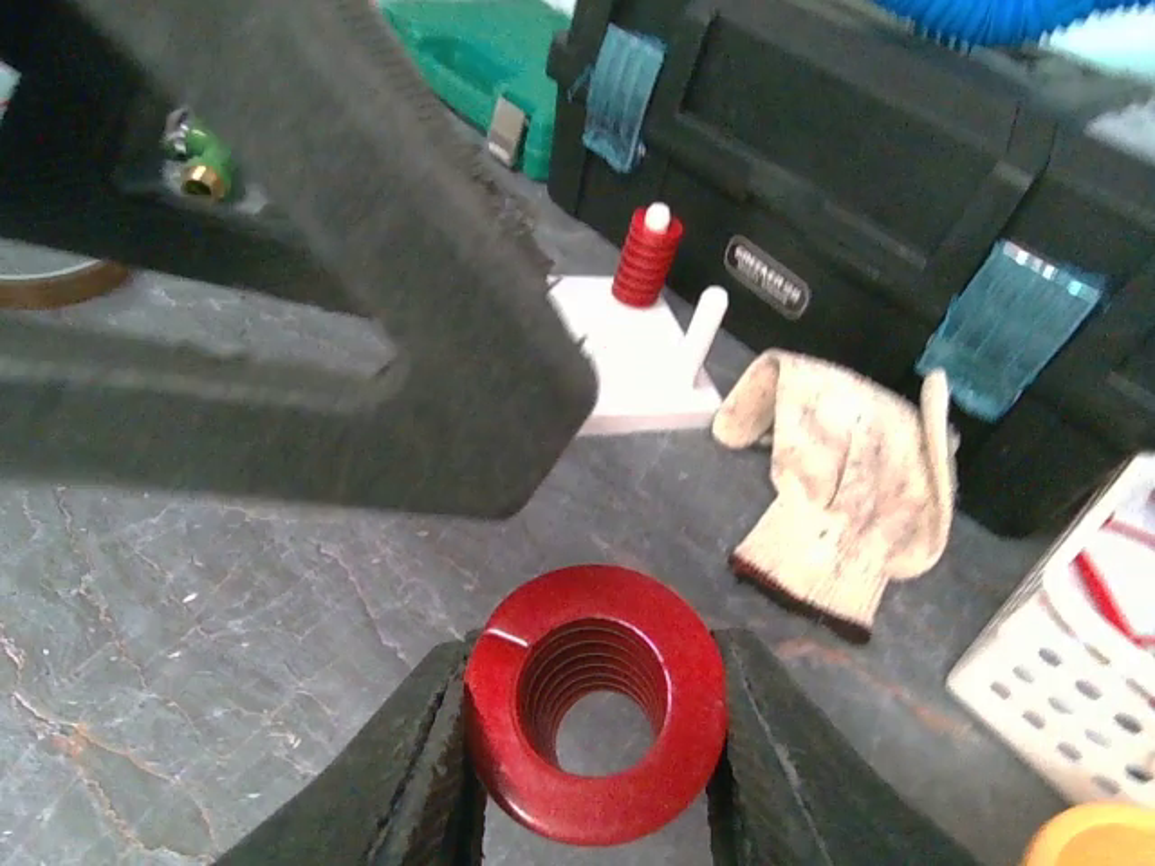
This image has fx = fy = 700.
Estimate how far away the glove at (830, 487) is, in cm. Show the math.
Actual size ≈ 11.5 cm
Opposite edges: (815, 614), (845, 371)
Size in pixels = √((845 - 815)² + (614 - 371)²) = 245 px
Distance = focal length × actual size / size in pixels = 700 × 11.5 / 245 = 32.9 cm
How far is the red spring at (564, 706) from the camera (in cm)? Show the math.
Actual size ≈ 2.9 cm
Opposite edges: (470, 710), (725, 700)
Size in pixels = √((725 - 470)² + (710 - 700)²) = 255 px
Distance = focal length × actual size / size in pixels = 700 × 2.9 / 255 = 8.0 cm
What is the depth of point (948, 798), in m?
0.26
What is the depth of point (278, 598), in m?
0.26
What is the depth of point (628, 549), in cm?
31.2
